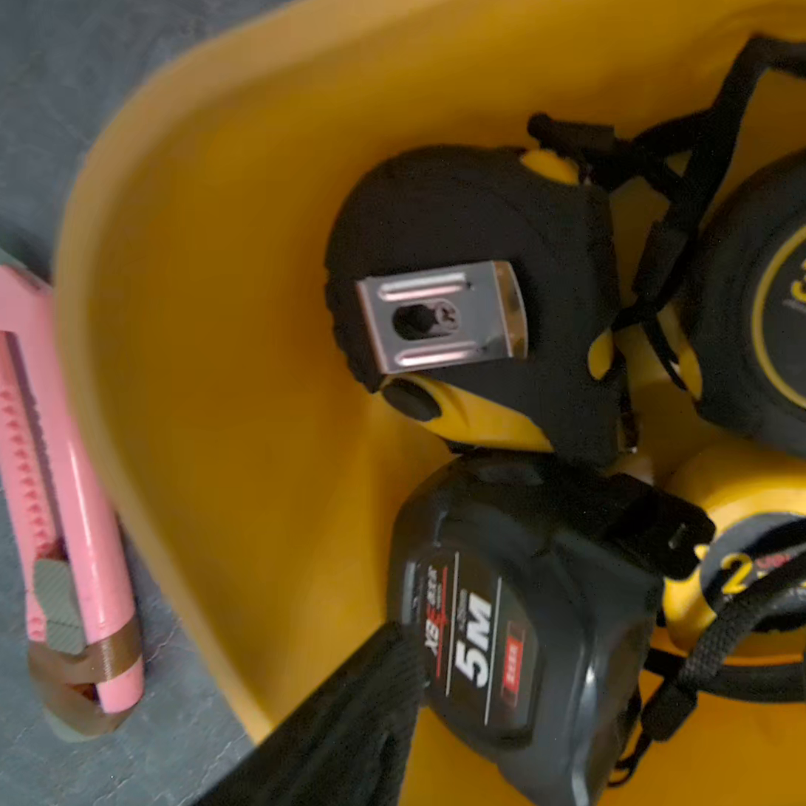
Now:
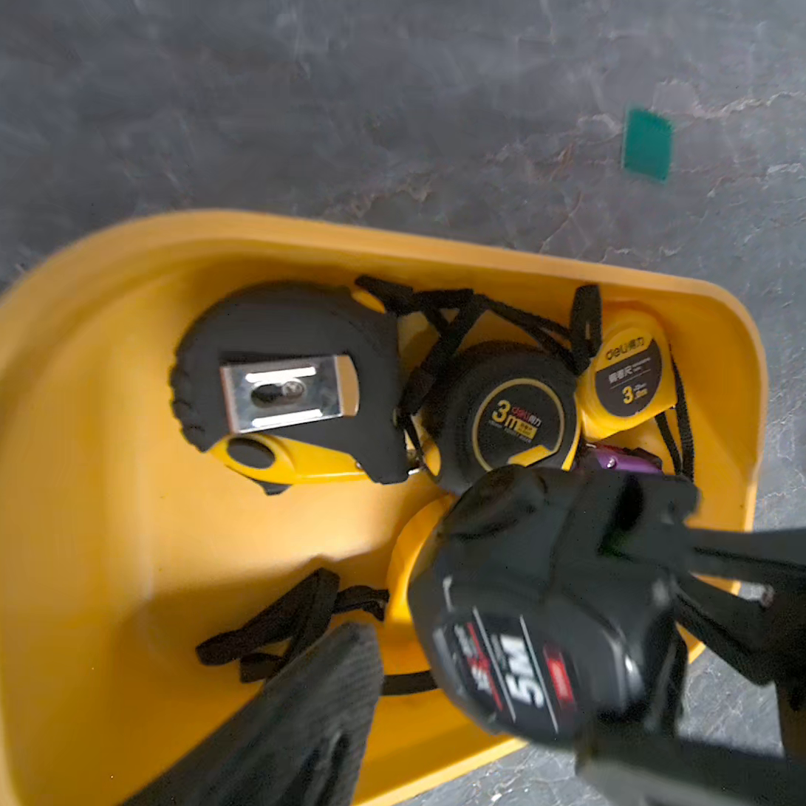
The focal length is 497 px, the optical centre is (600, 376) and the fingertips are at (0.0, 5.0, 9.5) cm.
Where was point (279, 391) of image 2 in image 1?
[433, 315]
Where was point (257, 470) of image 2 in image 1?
[425, 424]
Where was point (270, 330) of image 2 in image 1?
[410, 228]
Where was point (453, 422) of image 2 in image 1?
[717, 308]
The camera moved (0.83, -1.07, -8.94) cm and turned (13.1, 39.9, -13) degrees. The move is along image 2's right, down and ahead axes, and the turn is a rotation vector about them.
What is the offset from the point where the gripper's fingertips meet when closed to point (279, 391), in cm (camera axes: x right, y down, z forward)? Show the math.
In image 1: (433, 315)
Lens distortion: small
Without the rotation = (433, 315) rotated by (-13.1, -39.9, 13) degrees = (-168, 307)
Shift in x = -168 - 279 = -447 px
Pixels from centre = -168 - 600 = -768 px
Depth = (focal length · move right - pixels from centre · move ahead) / shift = (497 · 0.83 - (-768) · (-8.94)) / (-447) = (412.51 - 6865.92) / (-447) = -6453.41 / (-447) = 14.4 cm
Right of the camera = (x - centre x) · depth / focal length = (279 - 600) · 14.4 / 497 = -9.3 cm
Down from the camera = (y - centre y) · depth / focal length = (391 - 376) · 14.4 / 497 = 0.4 cm
From the fingertips = (right, down, depth) - fingertips = (-9.3, 0.4, 14.4) - (0.0, 5.0, 9.5) = (-9.3, -4.6, 4.9) cm
Between the fingers? no
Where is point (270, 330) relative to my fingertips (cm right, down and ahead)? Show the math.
In image 1: (410, 228)
Lens distortion: small
Without the rotation = (410, 228) rotated by (-13.1, -39.9, 13) degrees = (-150, 160)
Shift in x = -150 - 270 = -420 px
Pixels from centre = -150 - 600 = -750 px
Depth = (focal length · move right - pixels from centre · move ahead) / shift = (497 · 0.83 - (-750) · (-8.94)) / (-420) = (412.51 - 6705) / (-420) = -6292.49 / (-420) = 15.0 cm
Right of the camera = (x - centre x) · depth / focal length = (270 - 600) · 15.0 / 497 = -10.0 cm
Down from the camera = (y - centre y) · depth / focal length = (330 - 376) · 15.0 / 497 = -1.4 cm
From the fingertips = (right, down, depth) - fingertips = (-10.0, -1.4, 15.0) - (0.0, 5.0, 9.5) = (-10.0, -6.4, 5.5) cm
Between the fingers? no
